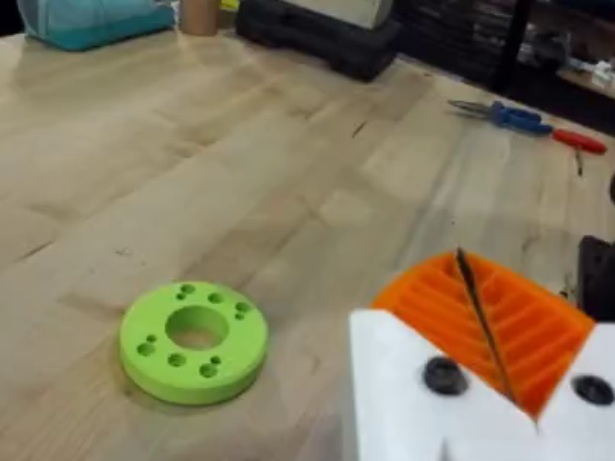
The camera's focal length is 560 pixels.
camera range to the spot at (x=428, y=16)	64.6 in
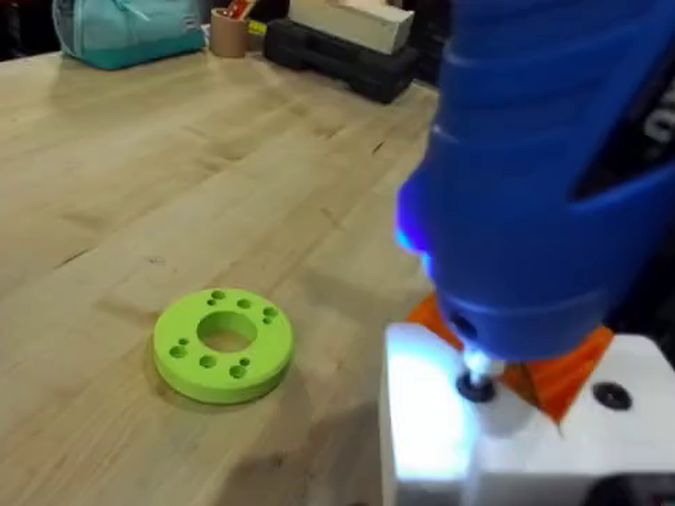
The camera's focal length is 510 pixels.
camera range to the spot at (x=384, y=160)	27.7 in
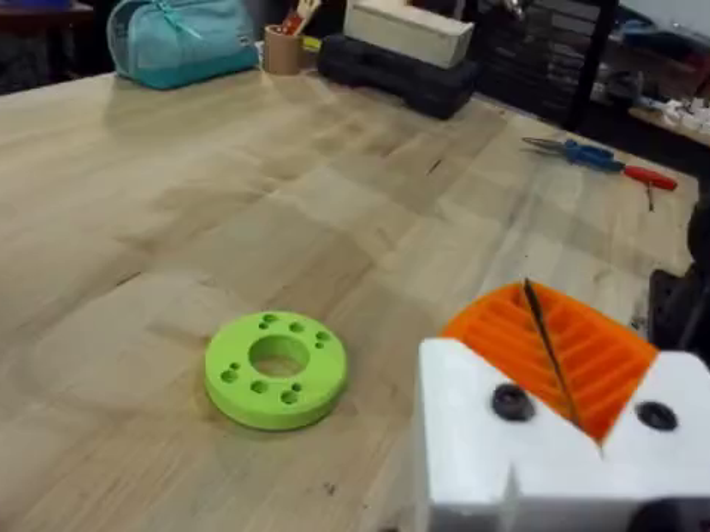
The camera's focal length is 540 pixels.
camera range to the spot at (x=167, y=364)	15.1 in
